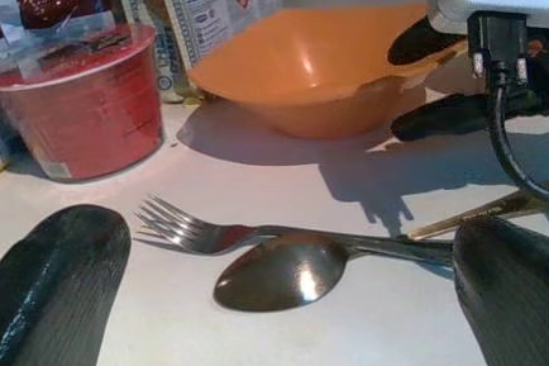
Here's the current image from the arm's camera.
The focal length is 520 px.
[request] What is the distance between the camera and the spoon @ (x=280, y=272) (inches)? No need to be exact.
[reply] The spoon @ (x=280, y=272) lies at roughly 10 in from the camera.
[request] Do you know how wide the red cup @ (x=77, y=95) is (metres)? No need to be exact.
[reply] The width across the red cup @ (x=77, y=95) works out to 0.10 m.
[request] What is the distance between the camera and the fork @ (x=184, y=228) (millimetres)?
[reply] The fork @ (x=184, y=228) appears at a camera distance of 292 mm.
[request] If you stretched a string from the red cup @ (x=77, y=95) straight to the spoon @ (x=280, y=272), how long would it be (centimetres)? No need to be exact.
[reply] Going straight from the red cup @ (x=77, y=95) to the spoon @ (x=280, y=272) covers 18 cm.
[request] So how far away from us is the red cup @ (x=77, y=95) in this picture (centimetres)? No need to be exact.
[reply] The estimated depth of the red cup @ (x=77, y=95) from the camera is 33 cm.
